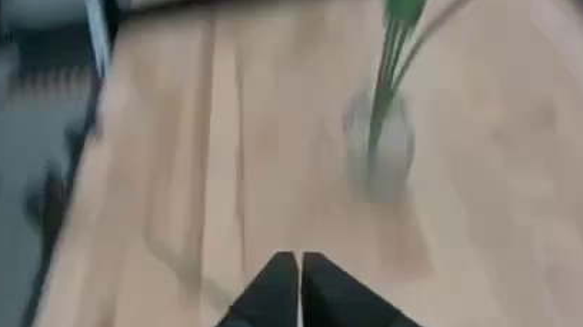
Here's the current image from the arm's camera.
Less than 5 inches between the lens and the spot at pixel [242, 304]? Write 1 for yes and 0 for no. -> 1
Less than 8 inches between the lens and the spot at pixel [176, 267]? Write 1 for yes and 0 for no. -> 0
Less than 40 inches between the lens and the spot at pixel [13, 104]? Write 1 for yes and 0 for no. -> 0
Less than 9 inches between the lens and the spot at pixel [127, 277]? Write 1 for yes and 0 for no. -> 0
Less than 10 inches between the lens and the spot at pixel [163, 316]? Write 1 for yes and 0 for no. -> 0
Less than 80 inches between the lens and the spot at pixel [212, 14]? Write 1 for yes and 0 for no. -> 1
